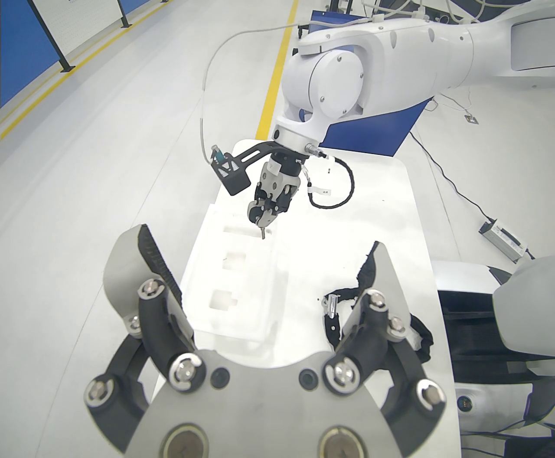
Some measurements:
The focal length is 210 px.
The scene depth at the spot at pixel (454, 127) is 6 ft.
The direct distance between the spot at pixel (430, 217) and the spot at pixel (223, 68) works out to 8 ft.
In this image, the depth of the spot at pixel (64, 75) is roughly 7 ft.
As for the spot at pixel (304, 158) and the spot at pixel (414, 171), the farther away is the spot at pixel (414, 171).
When the spot at pixel (272, 303) and the spot at pixel (223, 68) are compared by camera distance, the farther is the spot at pixel (223, 68).
